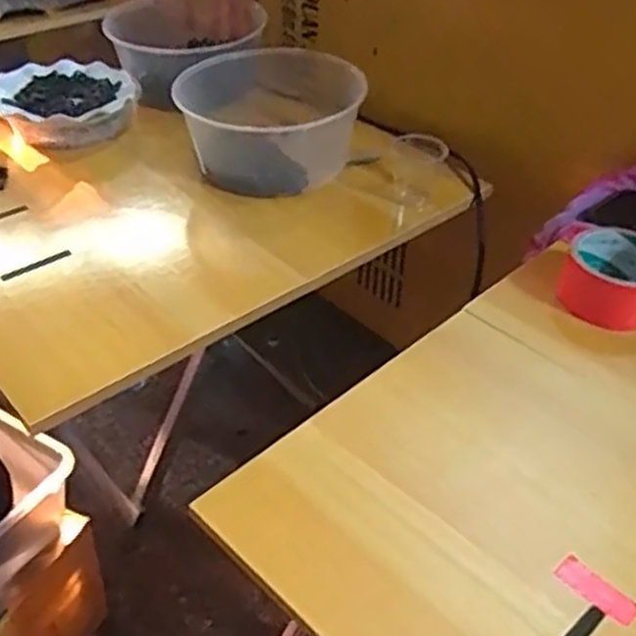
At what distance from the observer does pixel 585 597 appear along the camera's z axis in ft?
1.553

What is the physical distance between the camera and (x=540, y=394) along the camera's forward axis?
23.91 inches

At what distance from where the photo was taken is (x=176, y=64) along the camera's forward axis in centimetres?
107.9

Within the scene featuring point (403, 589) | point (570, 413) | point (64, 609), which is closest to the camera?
point (403, 589)

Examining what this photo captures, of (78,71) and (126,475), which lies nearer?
(78,71)

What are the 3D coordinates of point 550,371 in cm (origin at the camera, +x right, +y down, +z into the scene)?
(18.7, 4.3, 62.9)

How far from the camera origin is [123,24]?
1.267 m

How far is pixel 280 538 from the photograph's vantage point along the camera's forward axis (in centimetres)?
51.5

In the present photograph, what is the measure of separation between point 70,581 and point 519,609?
24.81 inches

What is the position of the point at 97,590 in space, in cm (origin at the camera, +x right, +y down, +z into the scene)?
(-27.5, 33.9, 97.5)

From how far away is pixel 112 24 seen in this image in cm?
126.5

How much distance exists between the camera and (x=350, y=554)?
508 millimetres

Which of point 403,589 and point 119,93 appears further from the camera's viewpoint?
point 119,93

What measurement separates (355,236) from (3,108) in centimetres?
50.8

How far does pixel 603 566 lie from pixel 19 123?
0.865 m

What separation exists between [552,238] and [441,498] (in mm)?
391

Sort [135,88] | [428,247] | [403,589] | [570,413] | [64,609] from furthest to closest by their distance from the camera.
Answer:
[428,247] > [135,88] > [64,609] > [570,413] > [403,589]

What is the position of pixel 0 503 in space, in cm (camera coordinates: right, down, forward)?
(-33.4, 19.5, 81.7)

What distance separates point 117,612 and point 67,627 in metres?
0.119

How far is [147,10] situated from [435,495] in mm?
1040

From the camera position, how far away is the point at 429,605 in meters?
0.482

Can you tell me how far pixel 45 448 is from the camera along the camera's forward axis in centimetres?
83.2

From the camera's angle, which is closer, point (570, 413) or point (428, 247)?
point (570, 413)
